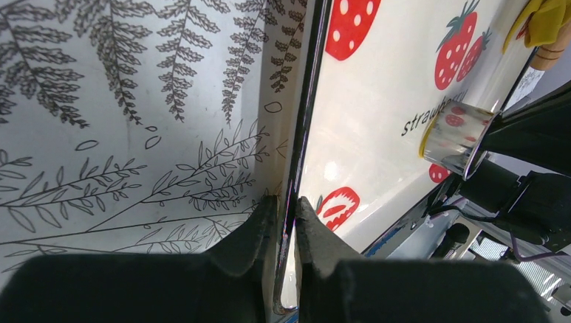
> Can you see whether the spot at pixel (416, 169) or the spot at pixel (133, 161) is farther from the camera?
the spot at pixel (416, 169)
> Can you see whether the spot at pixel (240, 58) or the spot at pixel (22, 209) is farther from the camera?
the spot at pixel (240, 58)
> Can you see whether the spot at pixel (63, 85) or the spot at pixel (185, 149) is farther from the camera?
the spot at pixel (185, 149)
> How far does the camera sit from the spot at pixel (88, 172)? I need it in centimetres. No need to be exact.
roughly 8 cm
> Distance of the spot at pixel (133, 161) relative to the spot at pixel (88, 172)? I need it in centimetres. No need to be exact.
roughly 1 cm
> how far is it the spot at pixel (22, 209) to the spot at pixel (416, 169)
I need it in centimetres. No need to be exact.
roughly 28 cm
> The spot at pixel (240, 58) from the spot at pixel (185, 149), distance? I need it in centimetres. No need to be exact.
roughly 3 cm
